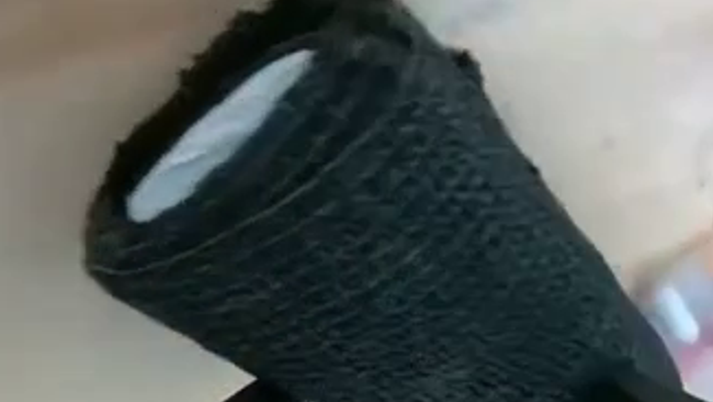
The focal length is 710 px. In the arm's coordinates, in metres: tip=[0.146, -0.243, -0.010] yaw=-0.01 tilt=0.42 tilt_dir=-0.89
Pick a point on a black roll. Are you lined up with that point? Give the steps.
Black roll: at (376, 273)
Going straight down, the gripper lands at: (446, 381)
Error right in the image ≈ -0.013 m
Error up in the image ≈ 0.032 m
Image right, in the arm's axes = (cos(yaw), sin(yaw)) = (cos(-0.01), sin(-0.01)) = (1.000, -0.010)
Image up, in the arm's axes = (-sin(yaw), cos(yaw)) = (0.010, 1.000)
Move = error right × image right + error up × image up = -0.013 × (1.000, -0.010) + 0.032 × (0.010, 1.000) = (-0.013, 0.032) m
New position = tip + move = (0.146, -0.243) + (-0.013, 0.032) = (0.133, -0.211) m
Length of the move = √((-0.013)² + 0.032²) = 0.035 m
Lined up (within 0.02 m)? 0.035 ≥ 0.02, so no
